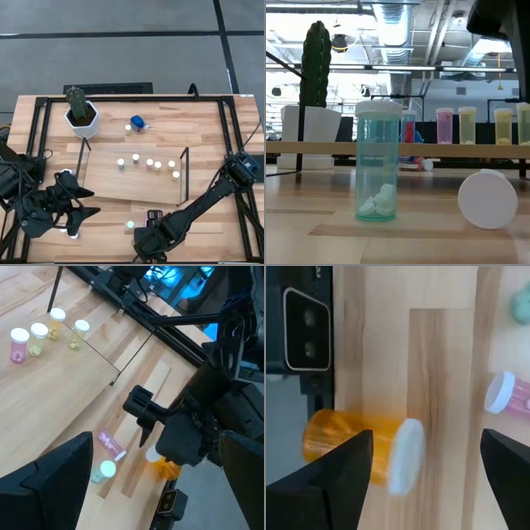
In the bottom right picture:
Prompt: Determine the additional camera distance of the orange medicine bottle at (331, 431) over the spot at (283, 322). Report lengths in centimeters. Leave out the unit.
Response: 3.4

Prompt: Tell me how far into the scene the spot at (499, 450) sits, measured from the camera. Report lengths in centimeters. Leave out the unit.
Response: 8.8

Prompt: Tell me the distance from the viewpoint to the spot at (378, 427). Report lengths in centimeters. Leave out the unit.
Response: 16.2

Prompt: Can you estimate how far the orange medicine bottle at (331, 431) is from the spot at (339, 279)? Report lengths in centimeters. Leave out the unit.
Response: 10.5

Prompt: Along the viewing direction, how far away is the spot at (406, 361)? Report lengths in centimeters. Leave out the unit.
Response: 16.6

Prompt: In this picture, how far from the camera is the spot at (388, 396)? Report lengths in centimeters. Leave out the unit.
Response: 17.2

